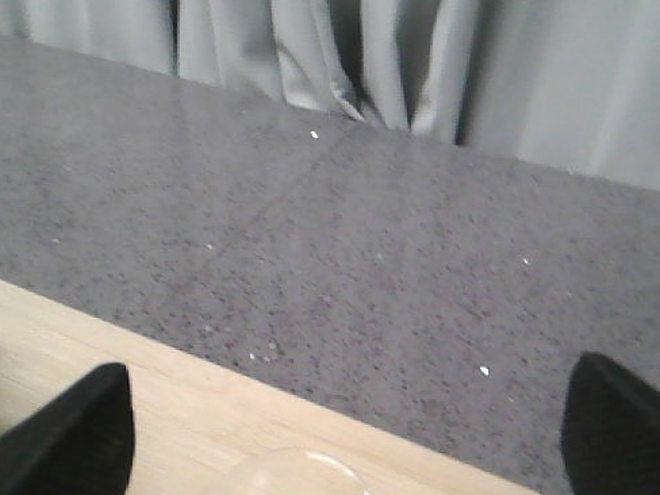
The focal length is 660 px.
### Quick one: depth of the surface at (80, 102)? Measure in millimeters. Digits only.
588

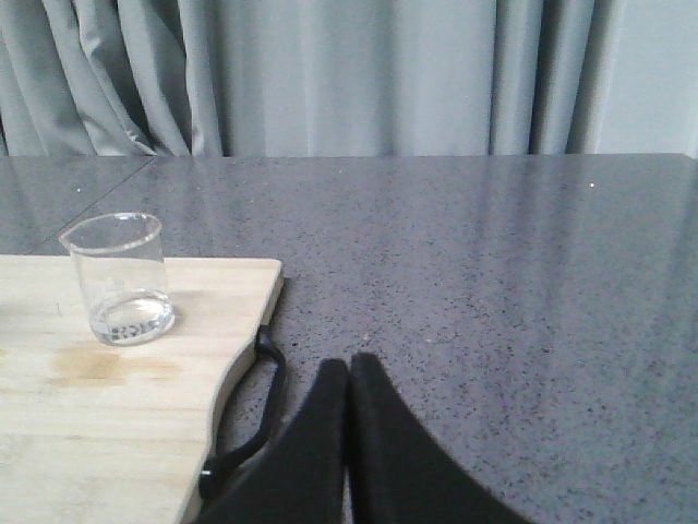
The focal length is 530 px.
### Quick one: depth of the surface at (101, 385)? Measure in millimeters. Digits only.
265

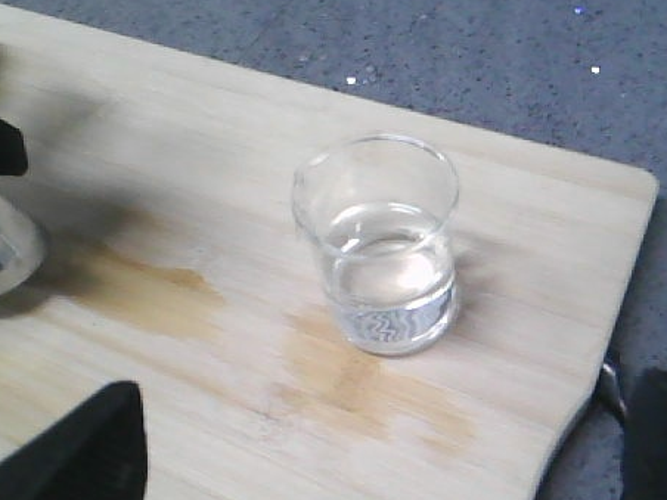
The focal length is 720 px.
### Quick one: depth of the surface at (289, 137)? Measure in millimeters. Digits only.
318

